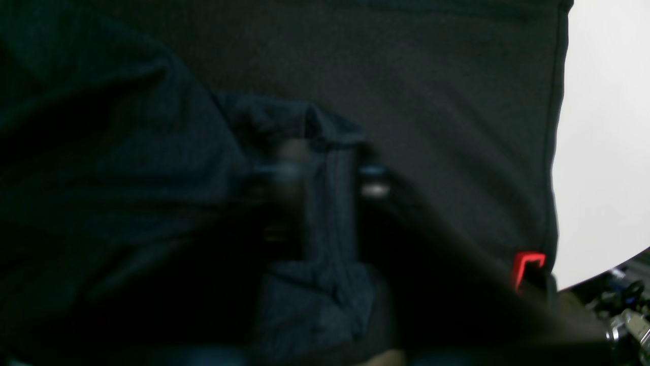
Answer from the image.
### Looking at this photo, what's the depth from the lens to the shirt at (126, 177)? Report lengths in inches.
5.5 in.

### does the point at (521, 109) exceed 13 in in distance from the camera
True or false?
False.

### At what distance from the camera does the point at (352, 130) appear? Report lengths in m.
0.184 m.

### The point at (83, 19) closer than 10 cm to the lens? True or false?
False.

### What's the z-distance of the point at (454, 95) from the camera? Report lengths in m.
0.210 m.

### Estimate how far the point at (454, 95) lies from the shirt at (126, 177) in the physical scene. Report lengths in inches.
8.6 in.

